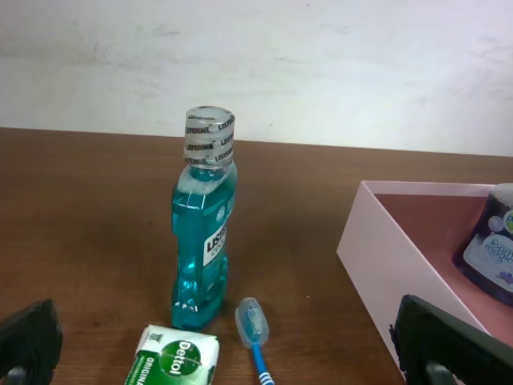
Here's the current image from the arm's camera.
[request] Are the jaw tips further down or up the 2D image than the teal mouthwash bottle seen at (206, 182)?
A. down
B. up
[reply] A
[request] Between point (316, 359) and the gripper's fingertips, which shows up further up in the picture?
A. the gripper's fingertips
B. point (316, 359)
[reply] A
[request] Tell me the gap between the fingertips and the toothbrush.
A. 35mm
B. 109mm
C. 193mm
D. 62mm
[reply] C
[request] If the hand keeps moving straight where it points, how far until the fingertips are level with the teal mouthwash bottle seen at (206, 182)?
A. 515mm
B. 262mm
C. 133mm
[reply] C
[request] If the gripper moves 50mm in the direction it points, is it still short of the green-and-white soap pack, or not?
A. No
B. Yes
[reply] B
